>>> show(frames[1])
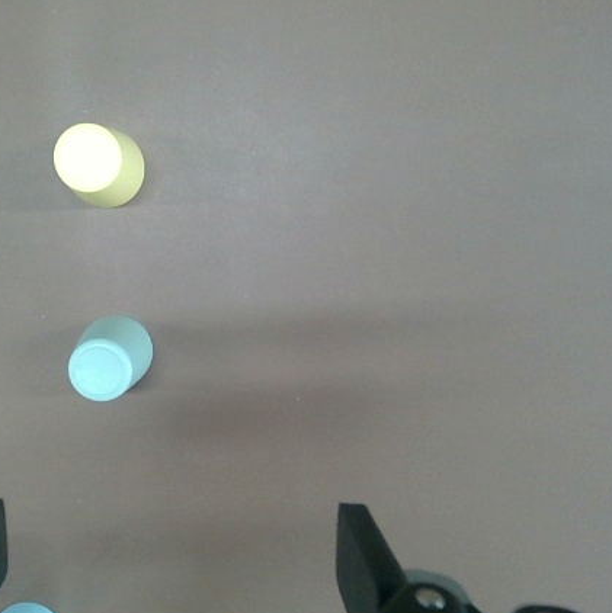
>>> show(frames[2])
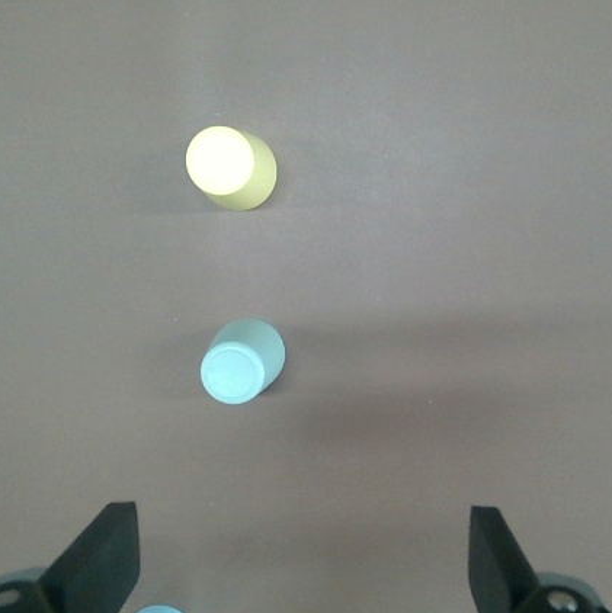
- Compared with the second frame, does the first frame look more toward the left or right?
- right
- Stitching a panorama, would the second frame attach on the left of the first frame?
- yes
